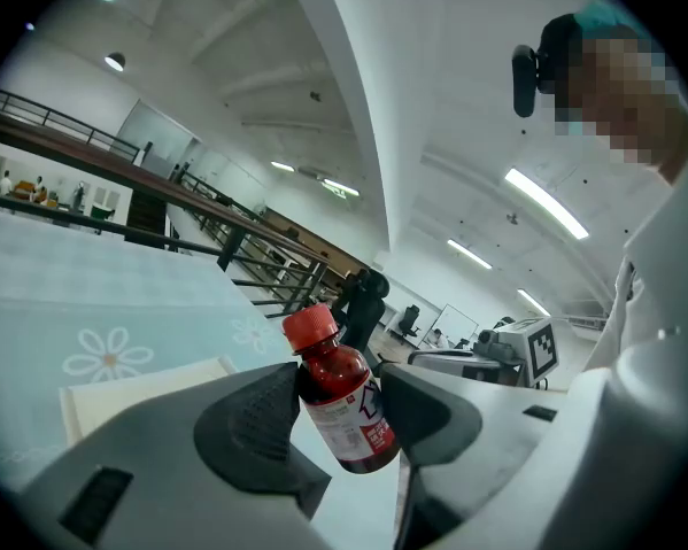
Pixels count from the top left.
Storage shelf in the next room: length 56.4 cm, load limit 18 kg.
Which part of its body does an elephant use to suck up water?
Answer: An elephant uses its trunk to suck up water.
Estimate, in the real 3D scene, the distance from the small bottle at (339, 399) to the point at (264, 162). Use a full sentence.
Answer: The distance of the small bottle at (339, 399) from the point at (264, 162) is about 7.77 meters.
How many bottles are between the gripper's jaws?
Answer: One bottle
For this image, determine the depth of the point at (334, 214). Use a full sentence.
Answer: In camera coordinates, the point at (334, 214) has a depth of 5.76 meters.
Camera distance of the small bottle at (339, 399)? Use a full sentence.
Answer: Measured from the camera, the small bottle at (339, 399) is 0.08 meters away.
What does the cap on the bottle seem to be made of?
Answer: Red plastic
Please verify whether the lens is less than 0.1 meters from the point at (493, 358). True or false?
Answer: false
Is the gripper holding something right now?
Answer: Yes, the gripper is holding something between its jaws.
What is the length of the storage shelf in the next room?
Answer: The storage shelf in the next room is 56.4 cm long.
